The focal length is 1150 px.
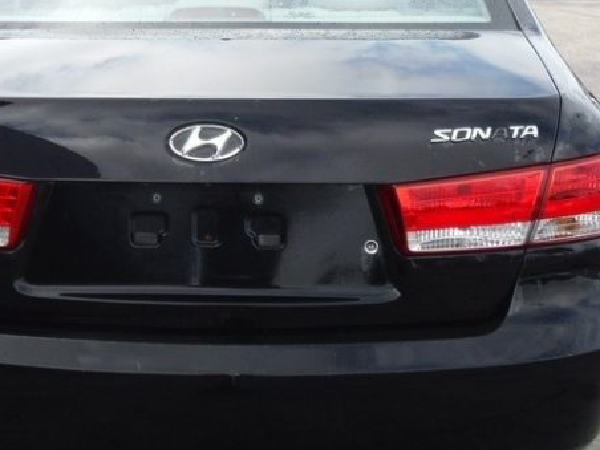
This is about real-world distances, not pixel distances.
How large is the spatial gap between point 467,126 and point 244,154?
45 centimetres

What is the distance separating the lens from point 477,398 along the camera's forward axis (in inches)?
91.3

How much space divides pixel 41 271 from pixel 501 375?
0.93 m

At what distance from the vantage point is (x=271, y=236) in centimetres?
225

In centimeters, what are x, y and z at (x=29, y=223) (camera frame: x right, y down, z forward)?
(-53, 0, 223)

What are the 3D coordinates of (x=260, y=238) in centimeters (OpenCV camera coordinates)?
(-8, 3, 224)

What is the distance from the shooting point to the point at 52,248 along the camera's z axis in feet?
7.35

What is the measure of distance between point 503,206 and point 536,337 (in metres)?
0.27

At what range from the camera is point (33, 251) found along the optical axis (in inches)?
88.2

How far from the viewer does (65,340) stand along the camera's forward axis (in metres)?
2.24

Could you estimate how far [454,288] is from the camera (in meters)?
2.32

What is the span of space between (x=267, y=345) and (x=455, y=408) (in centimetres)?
39

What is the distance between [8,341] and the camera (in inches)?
88.6

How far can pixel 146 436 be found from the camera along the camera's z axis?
2261 mm

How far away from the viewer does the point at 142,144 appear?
7.17 feet

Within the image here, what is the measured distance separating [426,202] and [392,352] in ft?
0.98

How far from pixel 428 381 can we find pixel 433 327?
12 centimetres

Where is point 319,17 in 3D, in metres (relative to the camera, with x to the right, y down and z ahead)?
(0.05, -0.52, 2.87)
